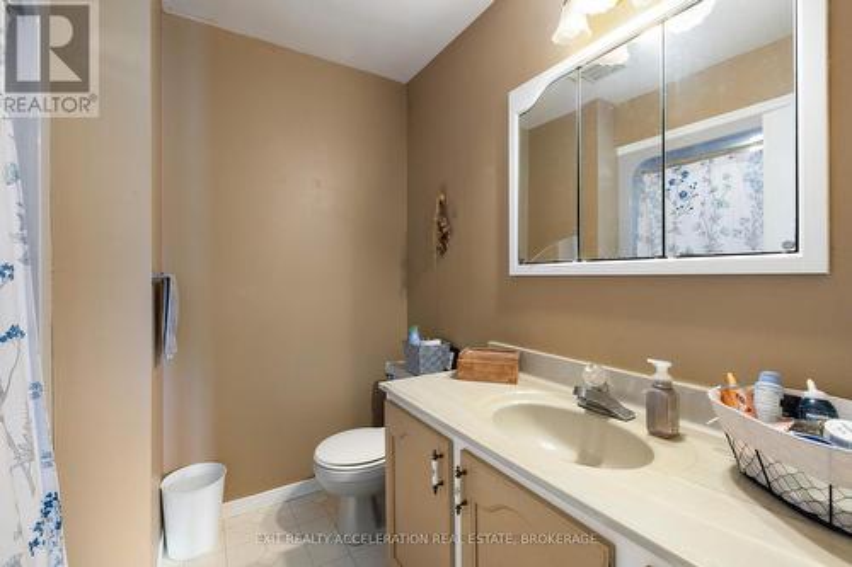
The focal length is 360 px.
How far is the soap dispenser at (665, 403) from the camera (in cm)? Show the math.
Edges: (660, 359), (663, 438)
Physical span ≈ 19.3 cm
Span in the image = √((663 - 660)² + (438 - 359)²) = 79 px
Distance = focal length · physical span / span in the image = 360 · 19.3 / 79 = 87.9 cm
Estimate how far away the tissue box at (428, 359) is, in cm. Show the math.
Edges: (404, 356), (453, 356)
Physical span ≈ 23.6 cm
Span in the image = 453 - 404 = 49 px
Distance = focal length · physical span / span in the image = 360 · 23.6 / 49 = 173.4 cm
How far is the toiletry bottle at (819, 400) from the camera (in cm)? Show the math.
Edges: (811, 378), (811, 419)
Physical span ≈ 7.9 cm
Span in the image = 419 - 378 = 41 px
Distance = focal length · physical span / span in the image = 360 · 7.9 / 41 = 69.4 cm
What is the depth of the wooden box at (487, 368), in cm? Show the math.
Edges: (457, 362), (519, 367)
Physical span ≈ 24.0 cm
Span in the image = √((519 - 457)² + (367 - 362)²) = 62 px
Distance = focal length · physical span / span in the image = 360 · 24.0 / 62 = 139.4 cm
